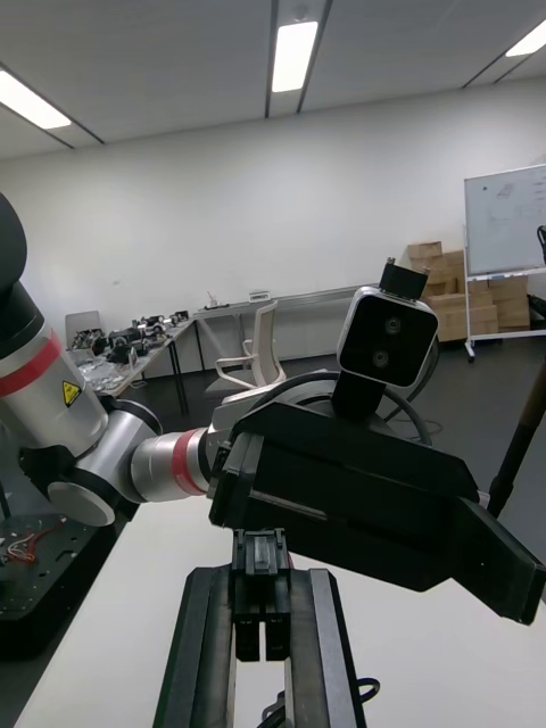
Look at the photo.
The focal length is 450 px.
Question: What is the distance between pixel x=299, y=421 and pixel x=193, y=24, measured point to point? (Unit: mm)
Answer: Looks like 3547 millimeters.

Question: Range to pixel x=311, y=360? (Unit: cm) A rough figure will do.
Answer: The depth is 490 centimeters.

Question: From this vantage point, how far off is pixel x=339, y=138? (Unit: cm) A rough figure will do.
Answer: 459 centimeters.

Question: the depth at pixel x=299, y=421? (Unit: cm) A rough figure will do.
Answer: 21 centimeters or so.

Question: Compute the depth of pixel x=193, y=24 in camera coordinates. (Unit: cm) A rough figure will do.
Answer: About 290 centimeters from the camera.

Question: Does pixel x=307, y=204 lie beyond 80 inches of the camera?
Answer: Yes.

